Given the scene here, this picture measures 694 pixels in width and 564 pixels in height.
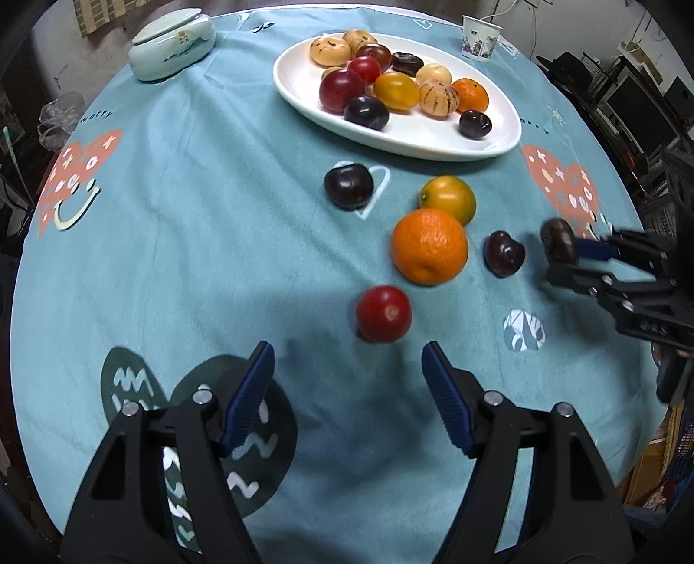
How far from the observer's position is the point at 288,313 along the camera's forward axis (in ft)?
0.486

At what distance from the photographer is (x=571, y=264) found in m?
0.135

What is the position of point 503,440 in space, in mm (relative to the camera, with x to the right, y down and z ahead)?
(43, 46, 54)

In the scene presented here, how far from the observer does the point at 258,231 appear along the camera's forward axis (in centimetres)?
16.2

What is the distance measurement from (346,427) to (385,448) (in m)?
0.027

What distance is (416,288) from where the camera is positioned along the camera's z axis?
163 millimetres

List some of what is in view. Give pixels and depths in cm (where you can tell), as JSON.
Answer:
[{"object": "paper cup", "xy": [479, 37]}, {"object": "dark brown round fruit", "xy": [559, 241], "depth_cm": 13.8}, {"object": "small dark cherry", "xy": [504, 252], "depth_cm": 16.1}, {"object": "red tomato", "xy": [384, 313], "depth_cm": 12.8}, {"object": "dark plum", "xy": [348, 186], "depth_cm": 16.1}, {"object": "pale lidded ceramic jar", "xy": [171, 41]}]

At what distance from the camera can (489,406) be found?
0.069m

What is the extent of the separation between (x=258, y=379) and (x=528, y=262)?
8.21 inches

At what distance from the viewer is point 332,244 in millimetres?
161

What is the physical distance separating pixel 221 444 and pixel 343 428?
87 millimetres

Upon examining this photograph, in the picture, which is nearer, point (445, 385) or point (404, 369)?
point (445, 385)

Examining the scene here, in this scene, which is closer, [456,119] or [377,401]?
[377,401]

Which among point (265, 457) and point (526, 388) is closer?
point (265, 457)

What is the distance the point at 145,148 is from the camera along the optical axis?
0.176 m

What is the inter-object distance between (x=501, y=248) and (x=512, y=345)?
0.069 m

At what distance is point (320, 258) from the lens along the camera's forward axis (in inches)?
6.34

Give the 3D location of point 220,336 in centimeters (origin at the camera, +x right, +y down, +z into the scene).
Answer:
(-7.3, 3.5, 13.8)
